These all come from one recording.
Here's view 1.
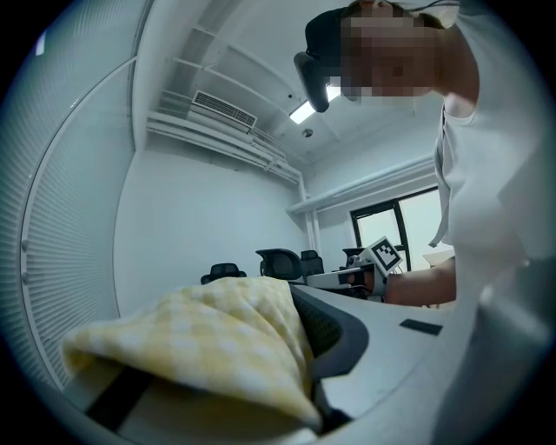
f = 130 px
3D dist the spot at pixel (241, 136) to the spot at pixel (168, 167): 1.2m.
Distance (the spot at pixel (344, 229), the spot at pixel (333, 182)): 1.0m.
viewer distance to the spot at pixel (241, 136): 1.7m.
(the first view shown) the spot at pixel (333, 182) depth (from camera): 2.5m.
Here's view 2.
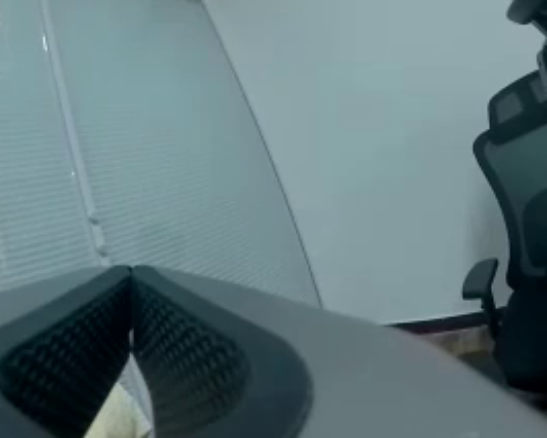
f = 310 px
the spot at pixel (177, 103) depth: 1.3m.
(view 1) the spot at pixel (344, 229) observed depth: 2.4m.
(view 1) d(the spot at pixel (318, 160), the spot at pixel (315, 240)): 1.8m.
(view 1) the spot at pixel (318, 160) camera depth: 2.8m.
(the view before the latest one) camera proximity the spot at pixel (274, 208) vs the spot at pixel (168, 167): The spot at pixel (168, 167).
